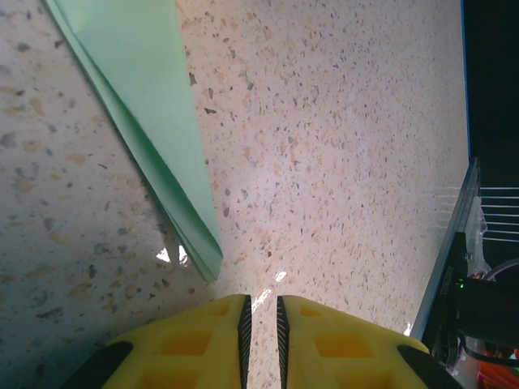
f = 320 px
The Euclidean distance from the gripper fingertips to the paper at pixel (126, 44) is 8 centimeters.
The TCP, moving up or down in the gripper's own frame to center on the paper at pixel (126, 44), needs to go 7 centimeters up.
